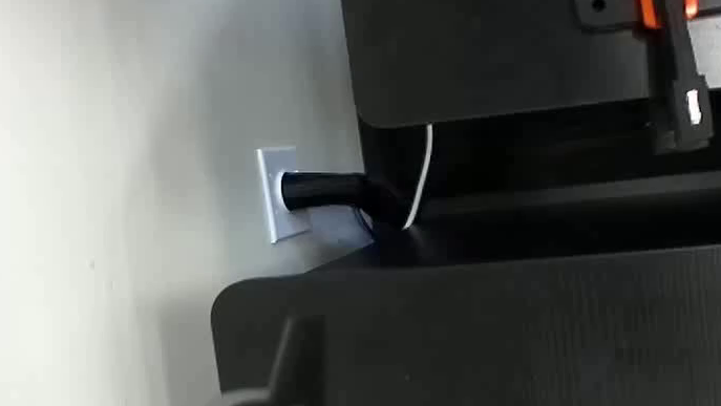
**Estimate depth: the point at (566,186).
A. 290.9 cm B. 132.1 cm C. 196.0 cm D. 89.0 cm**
B

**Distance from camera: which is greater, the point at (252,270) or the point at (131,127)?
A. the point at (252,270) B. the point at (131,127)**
A

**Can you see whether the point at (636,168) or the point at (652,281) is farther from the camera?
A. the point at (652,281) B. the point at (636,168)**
B

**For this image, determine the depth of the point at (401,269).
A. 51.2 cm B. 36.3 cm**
A

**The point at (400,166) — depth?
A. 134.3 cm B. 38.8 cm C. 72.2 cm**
A

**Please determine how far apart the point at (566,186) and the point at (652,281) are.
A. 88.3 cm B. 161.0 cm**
A

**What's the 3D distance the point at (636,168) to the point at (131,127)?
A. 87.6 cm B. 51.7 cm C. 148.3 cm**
A

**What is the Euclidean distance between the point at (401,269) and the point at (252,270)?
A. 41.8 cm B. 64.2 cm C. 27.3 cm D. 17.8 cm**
A

